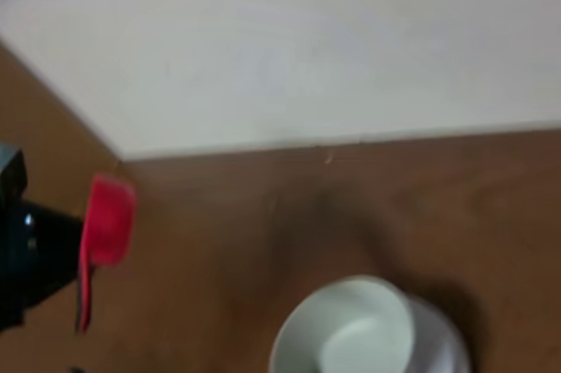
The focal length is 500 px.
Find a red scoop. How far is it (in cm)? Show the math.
Position in the image: (108, 224)
Edge pixels: (80, 251), (120, 259)
Size in pixels = √((120 - 80)² + (259 - 251)²) = 41 px
Physical size ≈ 2.7 cm
Distance = focal length · physical size / size in pixels = 500 · 2.7 / 41 = 32.9 cm
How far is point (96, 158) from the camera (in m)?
1.007
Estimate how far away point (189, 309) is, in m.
0.621
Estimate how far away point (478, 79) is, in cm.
52.2
